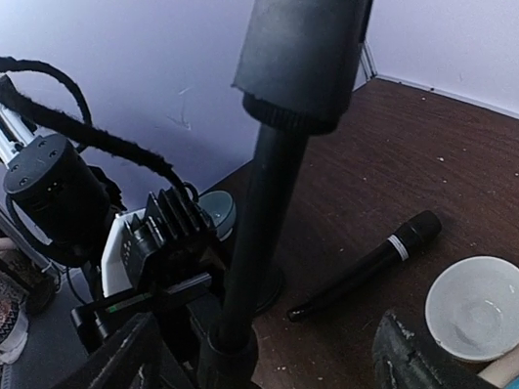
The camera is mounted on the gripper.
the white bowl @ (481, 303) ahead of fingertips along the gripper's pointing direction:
13.5 cm.
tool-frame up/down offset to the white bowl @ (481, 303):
Down 18.1 cm.
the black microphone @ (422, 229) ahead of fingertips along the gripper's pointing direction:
25.5 cm.
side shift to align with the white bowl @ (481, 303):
Right 24.4 cm.
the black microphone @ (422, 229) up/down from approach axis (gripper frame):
Down 15.7 cm.
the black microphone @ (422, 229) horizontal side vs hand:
Right.
